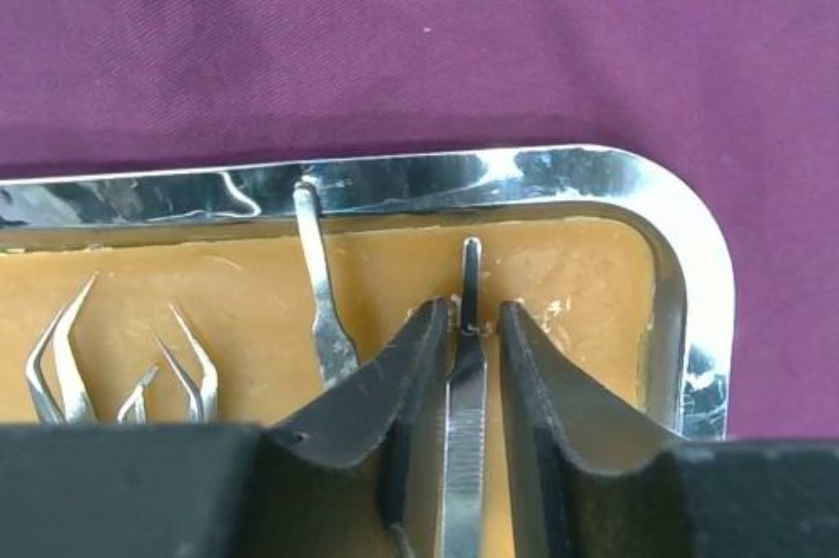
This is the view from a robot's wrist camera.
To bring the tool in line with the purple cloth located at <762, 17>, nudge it right.
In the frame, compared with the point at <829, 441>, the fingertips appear higher.
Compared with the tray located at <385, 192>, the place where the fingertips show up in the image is lower.
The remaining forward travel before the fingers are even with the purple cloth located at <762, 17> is 2 in.
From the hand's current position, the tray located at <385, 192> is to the left.
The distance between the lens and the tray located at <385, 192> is 5 in.
